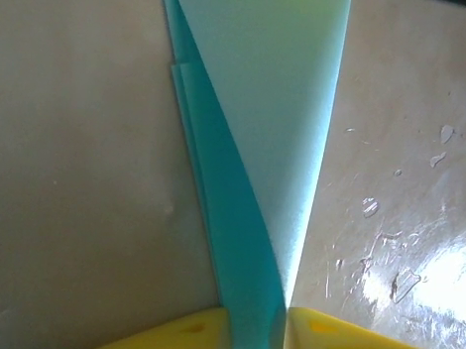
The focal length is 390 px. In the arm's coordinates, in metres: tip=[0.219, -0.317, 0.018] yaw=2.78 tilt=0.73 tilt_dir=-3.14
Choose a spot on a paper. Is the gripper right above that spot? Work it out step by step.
Paper: at (256, 17)
Going straight down, the gripper lands at: (252, 323)
Offset right in the picture ~ 0.000 m
Offset up in the picture ~ 0.070 m
Picture right, in the arm's axes = (cos(yaw), sin(yaw)) = (cos(2.78), sin(2.78)) = (-0.935, 0.354)
Picture up, in the arm's axes = (-sin(yaw), cos(yaw)) = (-0.354, -0.935)
Move = offset right * picture right + offset up * picture up = 0.000 * (-0.935, 0.354) + 0.070 * (-0.354, -0.935) = (-0.025, -0.065) m
Target = tip + move = (0.219, -0.317) + (-0.025, -0.065) = (0.194, -0.382) m
Distance to move = sqrt((-0.025)**2 + (-0.065)**2) = 0.070 m
Lined up (within 0.02 m)? 0.070 >= 0.02, so no
